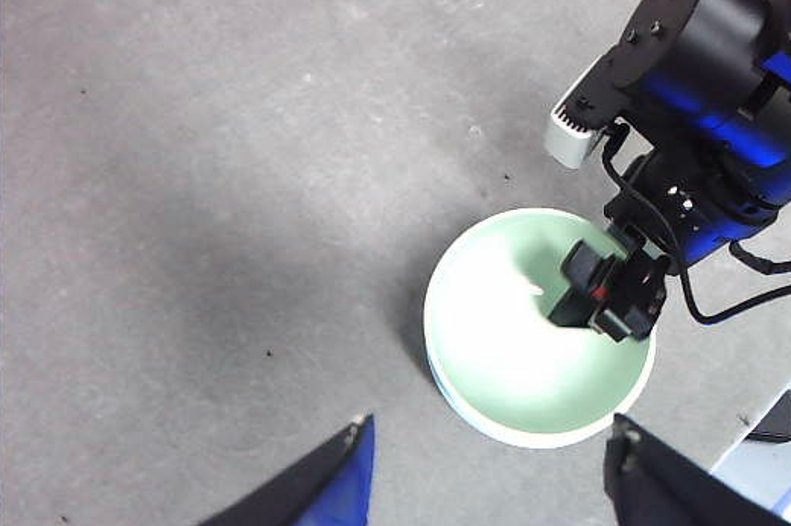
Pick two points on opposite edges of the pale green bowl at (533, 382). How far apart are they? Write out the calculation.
Actual size ≈ 15.1 cm
Edge pixels: (494, 216), (572, 443)
Size in pixels = √((572 - 494)² + (443 - 216)²) = 240 px
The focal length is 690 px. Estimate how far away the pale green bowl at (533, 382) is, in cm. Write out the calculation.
Depth = focal length × actual size / size in pixels = 690 × 15.1 / 240 = 43.4 cm
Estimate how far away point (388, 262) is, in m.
0.49
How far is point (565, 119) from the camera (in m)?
0.34
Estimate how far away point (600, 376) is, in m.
0.42
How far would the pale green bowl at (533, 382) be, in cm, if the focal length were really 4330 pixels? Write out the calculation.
Depth = focal length × actual size / size in pixels = 4330 × 15.1 / 240 = 272.4 cm
